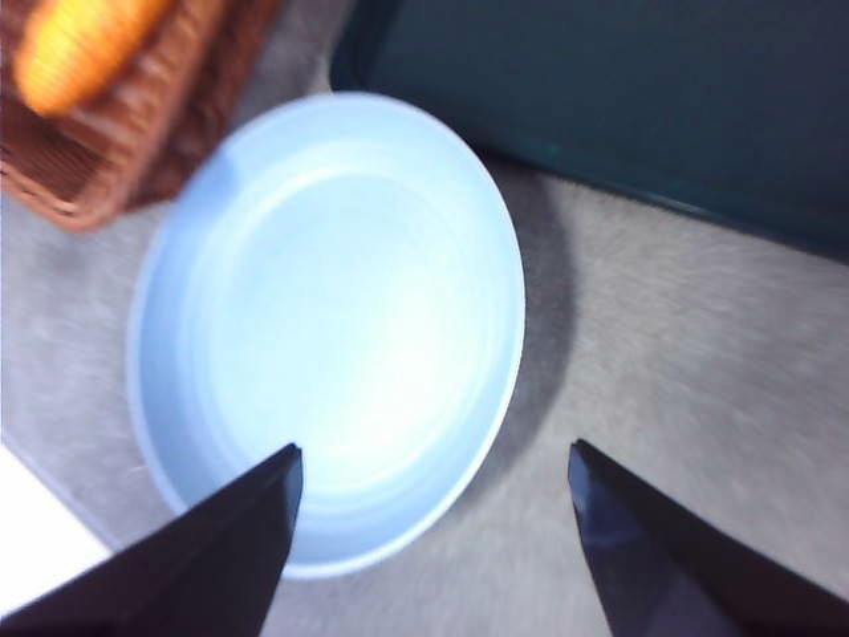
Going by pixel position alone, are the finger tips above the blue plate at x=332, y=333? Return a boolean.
False.
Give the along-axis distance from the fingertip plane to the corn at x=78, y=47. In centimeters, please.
24.9 cm.
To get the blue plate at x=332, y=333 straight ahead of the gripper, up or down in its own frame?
Down.
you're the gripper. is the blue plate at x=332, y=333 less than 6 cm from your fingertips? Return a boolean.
False
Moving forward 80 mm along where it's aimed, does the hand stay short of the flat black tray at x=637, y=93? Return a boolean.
True
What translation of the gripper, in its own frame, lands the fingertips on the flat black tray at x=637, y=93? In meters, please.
Right by 0.075 m / up by 0.069 m / forward by 0.137 m.
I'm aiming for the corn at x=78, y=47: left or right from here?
Left.
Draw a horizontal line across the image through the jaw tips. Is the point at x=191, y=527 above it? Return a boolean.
False.
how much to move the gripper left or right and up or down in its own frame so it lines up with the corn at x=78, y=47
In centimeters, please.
Left by 19.2 cm / up by 9.1 cm.
